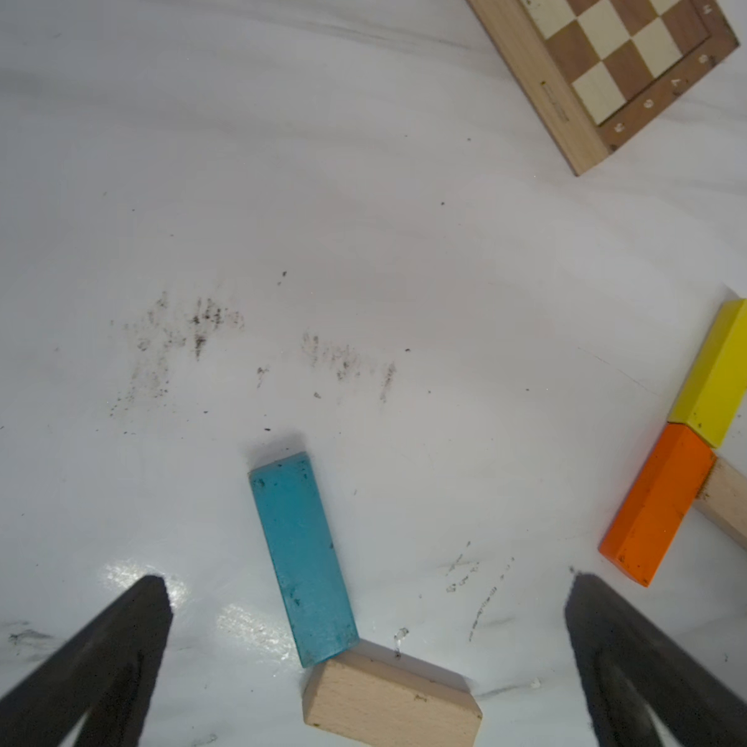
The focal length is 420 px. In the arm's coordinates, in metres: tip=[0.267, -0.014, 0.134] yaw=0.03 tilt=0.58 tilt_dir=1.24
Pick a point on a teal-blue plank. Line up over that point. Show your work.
Teal-blue plank: at (282, 483)
Where the gripper would land: (319, 492)
Gap right in the image ~ -0.017 m
Gap up in the image ~ 0.005 m
Image right, in the arm's axes = (cos(yaw), sin(yaw)) = (cos(0.03), sin(0.03)) = (1.000, 0.030)
Image up, in the arm's axes = (-sin(yaw), cos(yaw)) = (-0.030, 1.000)
Move = gap right * image right + gap up * image up = -0.017 * (1.000, 0.030) + 0.005 * (-0.030, 1.000) = (-0.017, 0.004) m
New position = tip + move = (0.267, -0.014) + (-0.017, 0.004) = (0.250, -0.010) m
Distance to move = sqrt((-0.017)**2 + 0.004**2) = 0.017 m
Lined up before moving (within 0.02 m)? 0.017 < 0.02, so yes
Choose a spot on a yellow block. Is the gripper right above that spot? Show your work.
Yellow block: at (714, 387)
Where the gripper would land: (319, 492)
Gap right in the image ~ 0.243 m
Gap up in the image ~ 0.047 m
Image right, in the arm's axes = (cos(yaw), sin(yaw)) = (cos(0.03), sin(0.03)) = (1.000, 0.030)
Image up, in the arm's axes = (-sin(yaw), cos(yaw)) = (-0.030, 1.000)
Move = gap right * image right + gap up * image up = 0.243 * (1.000, 0.030) + 0.047 * (-0.030, 1.000) = (0.242, 0.054) m
New position = tip + move = (0.267, -0.014) + (0.242, 0.054) = (0.509, 0.040) m
Distance to move = sqrt(0.242**2 + 0.054**2) = 0.248 m
Lined up (within 0.02 m)? 0.248 >= 0.02, so no
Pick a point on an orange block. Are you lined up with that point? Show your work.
Orange block: at (676, 468)
Where the gripper would land: (319, 492)
Gap right in the image ~ 0.213 m
Gap up in the image ~ 0.002 m
Image right, in the arm's axes = (cos(yaw), sin(yaw)) = (cos(0.03), sin(0.03)) = (1.000, 0.030)
Image up, in the arm's axes = (-sin(yaw), cos(yaw)) = (-0.030, 1.000)
Move = gap right * image right + gap up * image up = 0.213 * (1.000, 0.030) + 0.002 * (-0.030, 1.000) = (0.213, 0.008) m
New position = tip + move = (0.267, -0.014) + (0.213, 0.008) = (0.480, -0.006) m
Distance to move = sqrt(0.213**2 + 0.008**2) = 0.213 m
Lined up (within 0.02 m)? 0.213 >= 0.02, so no
